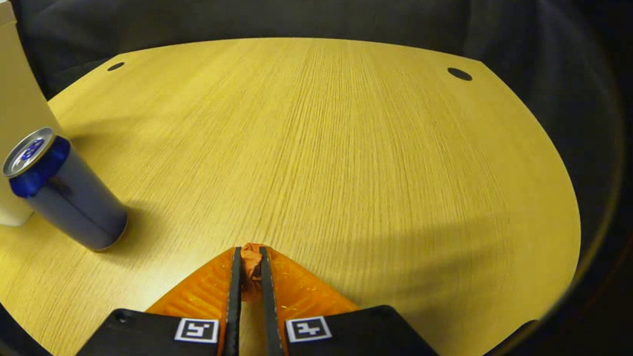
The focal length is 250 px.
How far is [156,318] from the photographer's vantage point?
0.062m

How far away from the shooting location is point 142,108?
1.008ft

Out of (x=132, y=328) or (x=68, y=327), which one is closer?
(x=132, y=328)

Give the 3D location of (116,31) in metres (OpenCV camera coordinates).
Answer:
(-0.614, -0.569, 0.502)

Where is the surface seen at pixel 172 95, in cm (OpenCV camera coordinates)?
(-22.1, -15.2, 33.4)

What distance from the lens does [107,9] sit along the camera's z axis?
1.382ft

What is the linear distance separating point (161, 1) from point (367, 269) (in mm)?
831

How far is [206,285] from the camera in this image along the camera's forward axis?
100 mm

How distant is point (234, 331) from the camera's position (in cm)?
7.3

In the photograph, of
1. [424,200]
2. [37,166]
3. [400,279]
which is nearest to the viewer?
[37,166]

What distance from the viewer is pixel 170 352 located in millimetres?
49

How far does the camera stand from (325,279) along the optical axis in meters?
0.164

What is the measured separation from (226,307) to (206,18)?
0.749m

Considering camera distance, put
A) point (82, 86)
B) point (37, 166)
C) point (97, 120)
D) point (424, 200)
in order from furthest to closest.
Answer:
point (82, 86) > point (97, 120) > point (424, 200) > point (37, 166)

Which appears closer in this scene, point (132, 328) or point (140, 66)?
point (132, 328)

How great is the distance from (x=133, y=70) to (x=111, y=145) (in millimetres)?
356

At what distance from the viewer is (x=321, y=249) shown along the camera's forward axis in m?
0.181

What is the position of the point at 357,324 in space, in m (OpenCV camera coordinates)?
(0.019, 0.058, 0.075)

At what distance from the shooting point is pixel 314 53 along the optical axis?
462mm

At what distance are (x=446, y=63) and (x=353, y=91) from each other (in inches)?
13.87

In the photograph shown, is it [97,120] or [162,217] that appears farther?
[97,120]

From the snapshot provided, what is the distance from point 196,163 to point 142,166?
6.5cm

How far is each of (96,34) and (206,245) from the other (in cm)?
96.6
